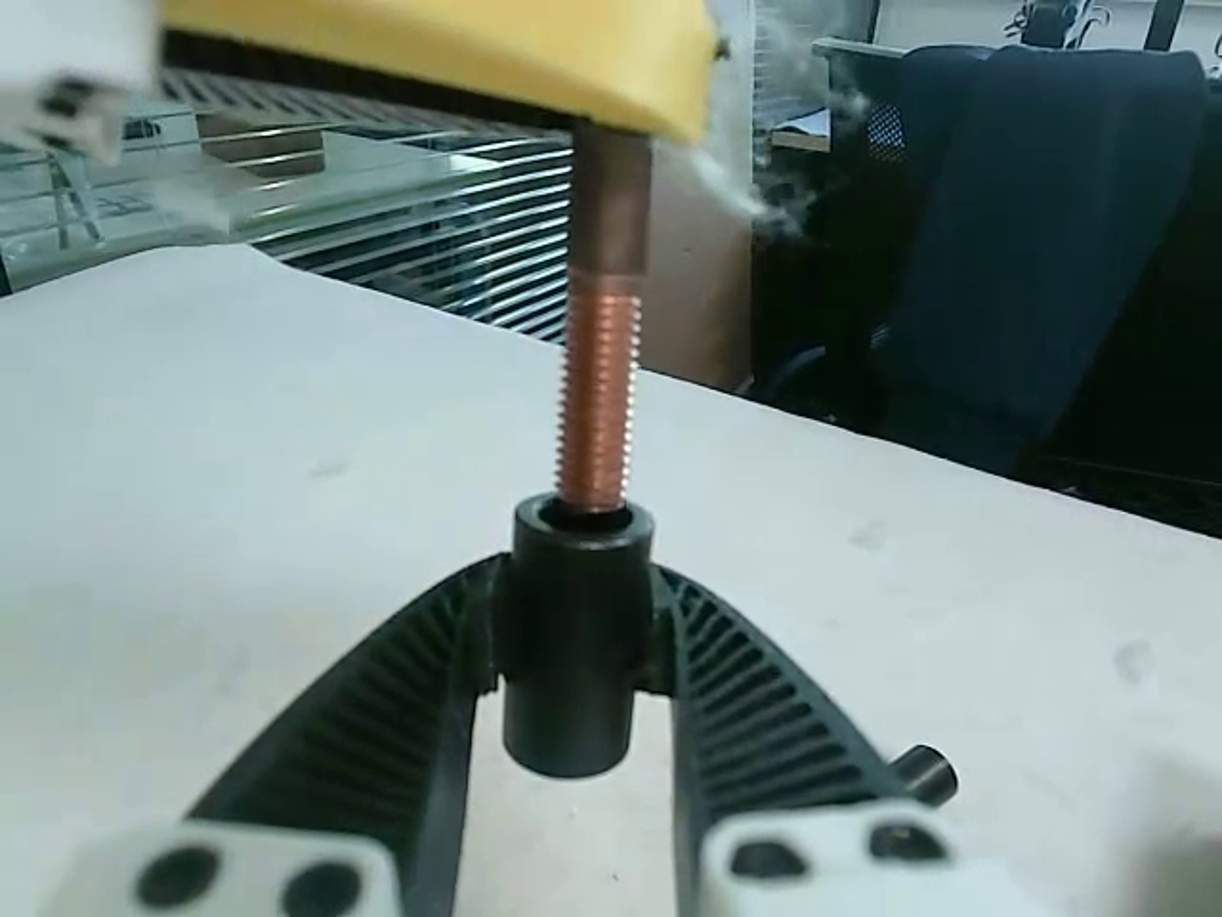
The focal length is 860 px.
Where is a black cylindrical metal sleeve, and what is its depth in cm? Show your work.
Position in the image: (575, 597)
Endpoints: (553, 776), (583, 518)
Span in the image = sqrt((583 - 553)**2 + (776 - 518)**2) = 260 px
Physical span ~ 3.9 cm
Depth = focal length * physical span / span in the image = 860 * 3.9 / 260 = 12.9 cm
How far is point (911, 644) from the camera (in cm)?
34.4
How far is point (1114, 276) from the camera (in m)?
0.56
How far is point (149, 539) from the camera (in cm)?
41.1
